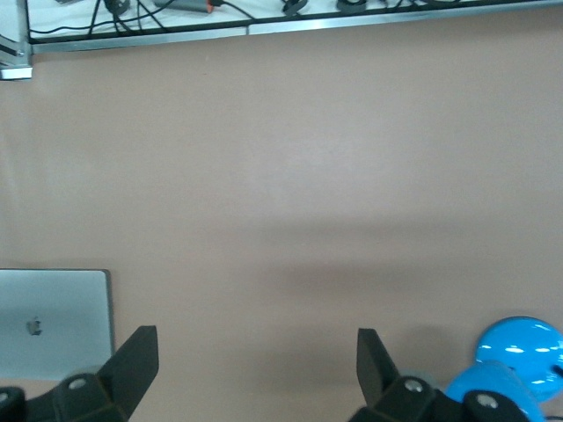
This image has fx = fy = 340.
Q1. What's the depth to the point at (x=222, y=236)? In centimeters, please.
A1. 58.6 cm

Q2. how far is it the laptop located at (x=53, y=320) to the point at (x=256, y=367)
In centimeters, please.
A2. 38.9 cm

Q3. In the actual world, the point at (x=478, y=263) is how far from the point at (x=8, y=159)? In centimeters, please.
A3. 84.4 cm

Q4. Camera distance of the laptop located at (x=53, y=320)? In centimeters, please.
A4. 62.7 cm

Q5. Distance of the point at (x=249, y=249) relative to the point at (x=433, y=72)? In centimeters, please.
A5. 40.8 cm

